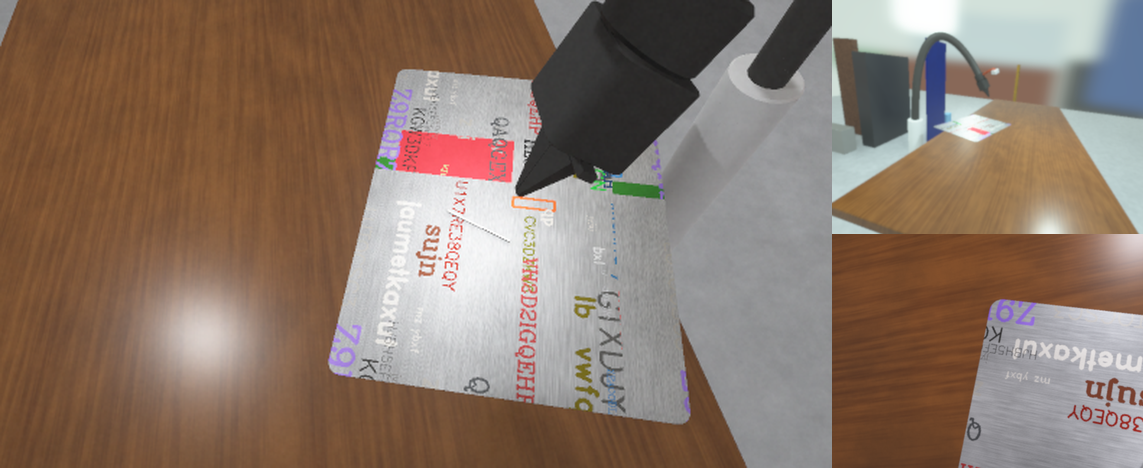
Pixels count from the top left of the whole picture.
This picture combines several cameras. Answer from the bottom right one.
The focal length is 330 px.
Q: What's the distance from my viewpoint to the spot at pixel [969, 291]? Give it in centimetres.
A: It's roughly 37.2cm from the lens.
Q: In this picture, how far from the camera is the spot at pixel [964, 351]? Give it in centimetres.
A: I'd estimate 36.1cm.
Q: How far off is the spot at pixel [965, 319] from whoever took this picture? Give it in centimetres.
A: Looks like 36.7cm.
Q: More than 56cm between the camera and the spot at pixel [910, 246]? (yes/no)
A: No
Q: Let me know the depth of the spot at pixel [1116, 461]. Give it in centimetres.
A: 29.9cm or so.
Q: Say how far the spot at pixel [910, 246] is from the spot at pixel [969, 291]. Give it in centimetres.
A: That's roughly 9.5cm.
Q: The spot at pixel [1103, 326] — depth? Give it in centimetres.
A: 32.5cm or so.
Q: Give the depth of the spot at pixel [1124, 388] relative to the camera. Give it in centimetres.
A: The camera is 30.9cm from the spot at pixel [1124, 388].
